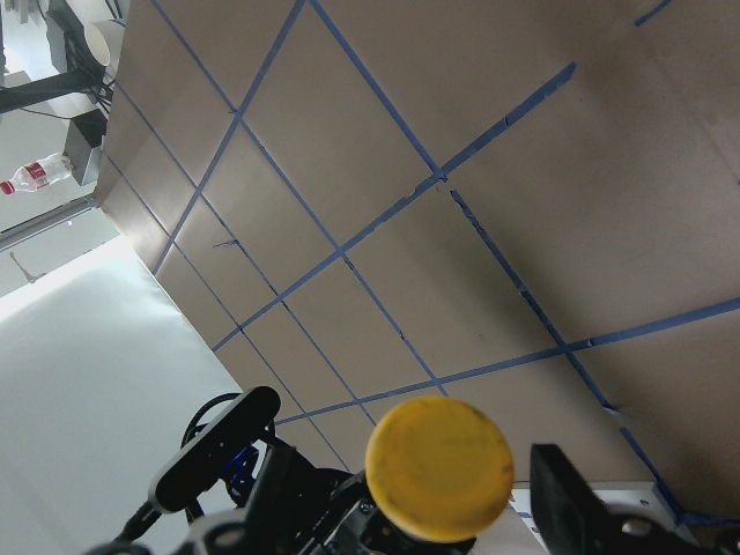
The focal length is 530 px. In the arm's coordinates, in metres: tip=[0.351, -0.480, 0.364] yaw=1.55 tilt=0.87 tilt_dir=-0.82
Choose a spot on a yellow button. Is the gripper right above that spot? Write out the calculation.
Yellow button: at (437, 459)
Going straight down, the gripper lands at: (721, 115)
Error right in the picture ≈ 0.010 m (measured in the arm's xy plane; from this camera angle, the point appears left of the landing spot)
Error up in the picture ≈ 0.019 m (measured in the arm's xy plane; from this camera angle, the point appears below the landing spot)
Picture right, in the arm's axes = (cos(yaw), sin(yaw)) = (cos(1.55), sin(1.55)) = (0.021, 1.000)
Picture up, in the arm's axes = (-sin(yaw), cos(yaw)) = (-1.000, 0.021)
Move = error right · picture right + error up · picture up = 0.010 · (0.021, 1.000) + 0.019 · (-1.000, 0.021) = (-0.019, 0.010) m
Goal = tip + move = (0.351, -0.480) + (-0.019, 0.010) = (0.332, -0.470) m
Distance to move = √((-0.019)² + 0.010²) = 0.021 m
Lined up (within 0.02 m)? 0.021 ≥ 0.02, so no
